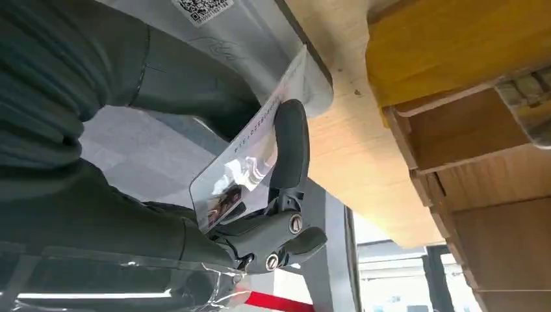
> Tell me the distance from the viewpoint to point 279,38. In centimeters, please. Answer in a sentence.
That's 13.8 centimetres.
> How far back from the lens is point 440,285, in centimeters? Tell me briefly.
Somewhere near 280.9 centimetres.
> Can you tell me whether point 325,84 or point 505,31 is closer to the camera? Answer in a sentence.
That's point 505,31.
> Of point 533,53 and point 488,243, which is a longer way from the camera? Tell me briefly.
point 488,243
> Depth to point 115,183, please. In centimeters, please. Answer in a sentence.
It's 212.8 centimetres away.
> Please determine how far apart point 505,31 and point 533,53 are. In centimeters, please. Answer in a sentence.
They're about 1.4 centimetres apart.
